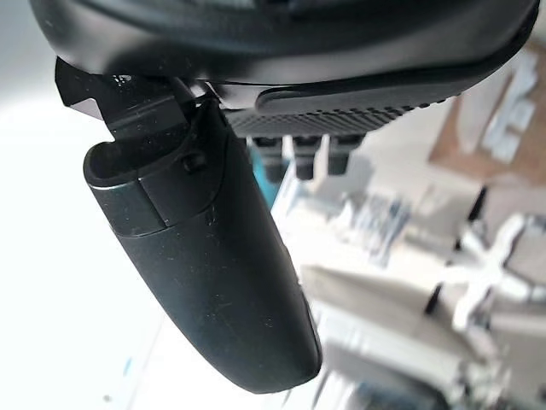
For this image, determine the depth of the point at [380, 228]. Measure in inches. 40 inches.
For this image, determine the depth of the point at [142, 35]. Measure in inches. 2 inches.
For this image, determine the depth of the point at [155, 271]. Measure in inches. 3 inches.
